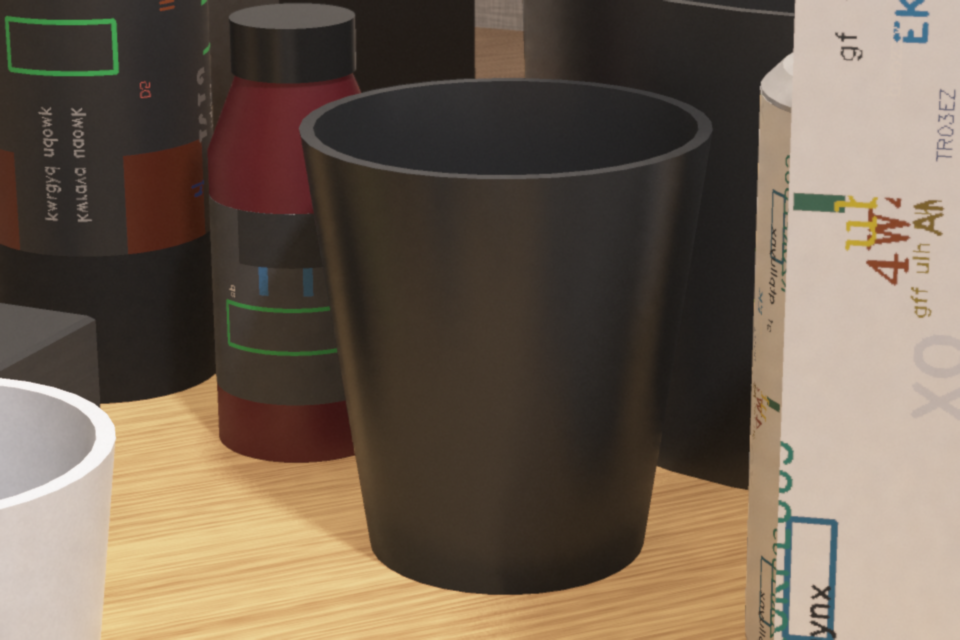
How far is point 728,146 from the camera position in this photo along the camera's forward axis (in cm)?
58.0

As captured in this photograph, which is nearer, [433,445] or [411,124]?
[433,445]

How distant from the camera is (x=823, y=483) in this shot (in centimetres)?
39.8

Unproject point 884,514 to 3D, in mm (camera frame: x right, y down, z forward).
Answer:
(63, 30, 397)

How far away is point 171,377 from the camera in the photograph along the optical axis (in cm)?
66.9

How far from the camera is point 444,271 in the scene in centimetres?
51.8

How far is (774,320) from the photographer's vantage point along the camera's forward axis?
0.486 metres

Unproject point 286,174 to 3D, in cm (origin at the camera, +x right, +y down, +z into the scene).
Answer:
(-4.5, -3.4, 60.1)

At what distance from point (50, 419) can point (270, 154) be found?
182mm

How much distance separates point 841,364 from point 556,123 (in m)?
0.207

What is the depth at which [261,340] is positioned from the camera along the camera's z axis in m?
0.615

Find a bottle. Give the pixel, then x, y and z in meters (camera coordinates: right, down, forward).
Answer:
[276, 238], at (-0.048, -0.019, 0.606)

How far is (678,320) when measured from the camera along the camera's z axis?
552 mm

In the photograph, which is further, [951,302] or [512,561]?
[512,561]

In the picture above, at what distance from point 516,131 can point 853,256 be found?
0.698ft

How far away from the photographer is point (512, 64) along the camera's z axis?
409.4 centimetres

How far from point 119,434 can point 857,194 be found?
0.995ft
